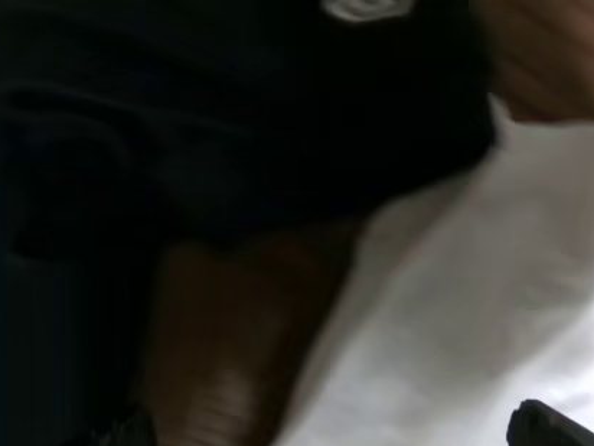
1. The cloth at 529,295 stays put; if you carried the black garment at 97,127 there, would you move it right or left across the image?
right
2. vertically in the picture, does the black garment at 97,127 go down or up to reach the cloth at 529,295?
down
